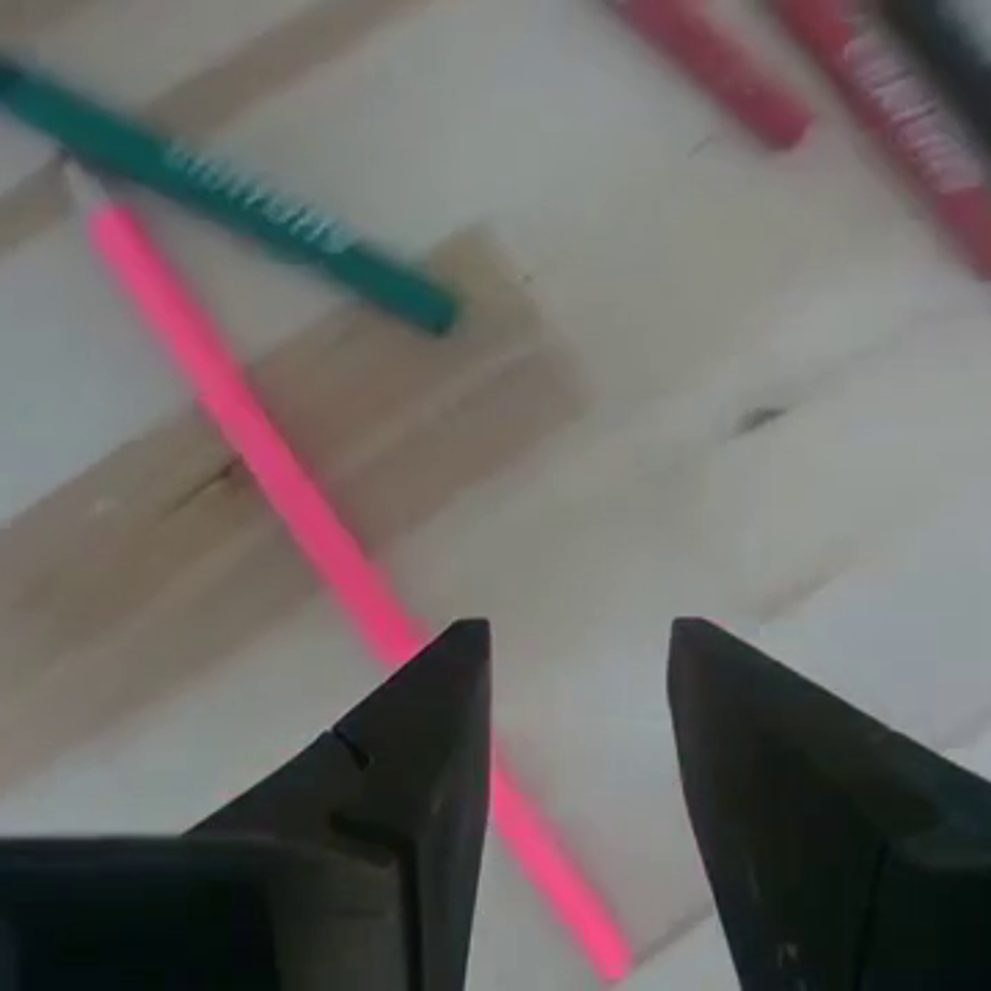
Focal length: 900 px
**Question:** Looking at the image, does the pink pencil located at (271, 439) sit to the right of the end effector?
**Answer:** No

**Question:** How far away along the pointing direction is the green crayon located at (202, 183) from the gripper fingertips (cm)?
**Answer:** Approx. 5.7 cm.

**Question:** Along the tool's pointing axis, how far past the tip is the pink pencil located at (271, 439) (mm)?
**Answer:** Roughly 49 mm ahead of the tips.

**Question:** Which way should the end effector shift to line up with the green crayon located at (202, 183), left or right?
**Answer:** Going by the photo, left.

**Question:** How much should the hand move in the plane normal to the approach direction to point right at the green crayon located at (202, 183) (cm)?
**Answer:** Shift 5.8 cm left and 5.3 cm up.

